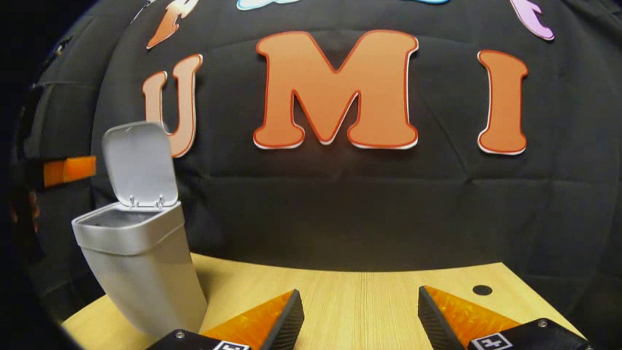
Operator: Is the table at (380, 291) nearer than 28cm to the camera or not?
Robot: No
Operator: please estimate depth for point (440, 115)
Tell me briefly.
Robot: The depth of point (440, 115) is 43.3cm.
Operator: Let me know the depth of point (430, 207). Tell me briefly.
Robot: From the lens, point (430, 207) is about 47.7cm away.
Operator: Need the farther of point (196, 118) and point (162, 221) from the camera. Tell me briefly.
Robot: Comparing point (162, 221) and point (196, 118), the more distant object is point (196, 118).
